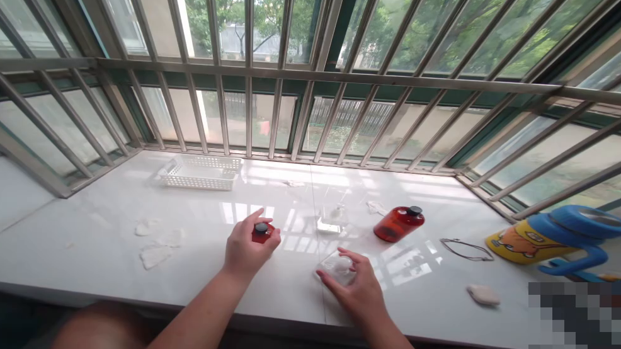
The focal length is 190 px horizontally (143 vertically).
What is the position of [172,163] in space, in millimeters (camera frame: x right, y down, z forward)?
(-504, -52, 621)

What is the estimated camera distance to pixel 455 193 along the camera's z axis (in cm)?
95.4

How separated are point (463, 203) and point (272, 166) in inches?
30.96

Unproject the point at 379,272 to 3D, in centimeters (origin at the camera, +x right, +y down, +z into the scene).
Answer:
(45.9, 90.5, 146.3)

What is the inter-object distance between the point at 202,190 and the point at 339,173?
55.1 centimetres

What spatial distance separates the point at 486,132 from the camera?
898mm

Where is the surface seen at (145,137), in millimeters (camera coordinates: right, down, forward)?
(-770, -234, 773)

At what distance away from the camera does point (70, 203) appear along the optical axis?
17.69 inches

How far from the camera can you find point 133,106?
66.9 cm

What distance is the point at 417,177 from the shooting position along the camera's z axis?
958mm

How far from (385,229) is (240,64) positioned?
77.4 centimetres

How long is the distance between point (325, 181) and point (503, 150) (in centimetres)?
67.0

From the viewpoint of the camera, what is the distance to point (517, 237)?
60.3 cm

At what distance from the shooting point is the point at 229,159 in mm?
704

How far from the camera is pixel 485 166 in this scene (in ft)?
3.152

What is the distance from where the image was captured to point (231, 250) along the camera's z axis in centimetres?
33.4
